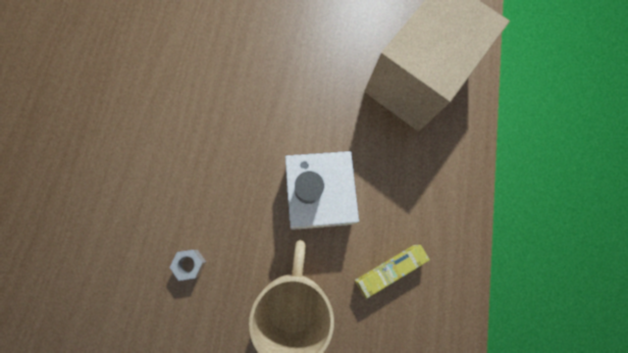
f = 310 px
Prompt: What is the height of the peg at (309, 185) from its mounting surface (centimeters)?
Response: 2.9 centimeters

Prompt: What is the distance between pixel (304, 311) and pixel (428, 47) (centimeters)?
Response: 34.2 centimeters

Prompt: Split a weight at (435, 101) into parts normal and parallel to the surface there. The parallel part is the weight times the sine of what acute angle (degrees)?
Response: 90°

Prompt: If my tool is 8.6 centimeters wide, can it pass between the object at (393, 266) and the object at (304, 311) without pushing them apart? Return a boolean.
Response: false

